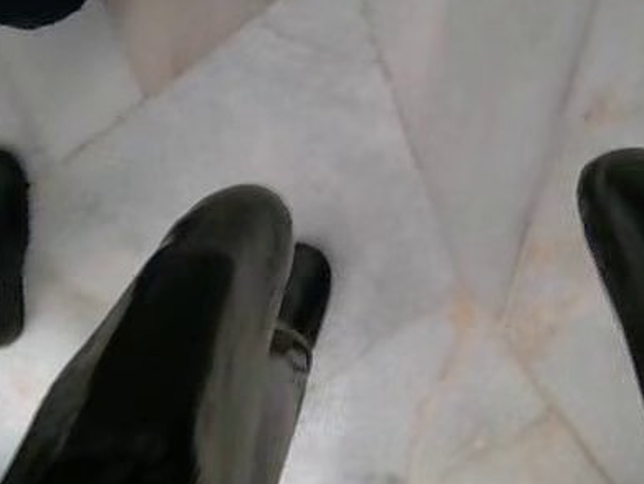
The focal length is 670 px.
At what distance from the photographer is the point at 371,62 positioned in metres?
0.615

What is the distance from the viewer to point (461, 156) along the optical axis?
2.044ft

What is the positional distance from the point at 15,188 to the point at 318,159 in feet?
0.956

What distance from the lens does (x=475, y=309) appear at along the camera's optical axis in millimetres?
644

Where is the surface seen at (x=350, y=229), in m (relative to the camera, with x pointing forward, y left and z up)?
(0.642, -0.028, 0.012)

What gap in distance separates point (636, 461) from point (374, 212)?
0.354m

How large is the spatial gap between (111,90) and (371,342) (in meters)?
0.349

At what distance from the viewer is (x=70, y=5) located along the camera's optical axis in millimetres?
596

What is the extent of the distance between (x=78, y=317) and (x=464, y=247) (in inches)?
15.22

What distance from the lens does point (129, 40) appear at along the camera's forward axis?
630mm

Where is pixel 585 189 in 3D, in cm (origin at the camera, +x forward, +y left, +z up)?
(10.8, -4.3, 0.9)

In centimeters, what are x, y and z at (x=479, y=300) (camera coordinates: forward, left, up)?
(64.2, -15.2, -5.6)

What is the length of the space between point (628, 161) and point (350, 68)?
54.5 centimetres

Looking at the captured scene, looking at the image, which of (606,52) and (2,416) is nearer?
(606,52)

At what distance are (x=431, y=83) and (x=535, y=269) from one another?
0.663ft

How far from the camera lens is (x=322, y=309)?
63.6cm

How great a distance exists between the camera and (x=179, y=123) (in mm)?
639

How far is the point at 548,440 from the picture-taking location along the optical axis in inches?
25.97

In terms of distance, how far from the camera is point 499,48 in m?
0.605
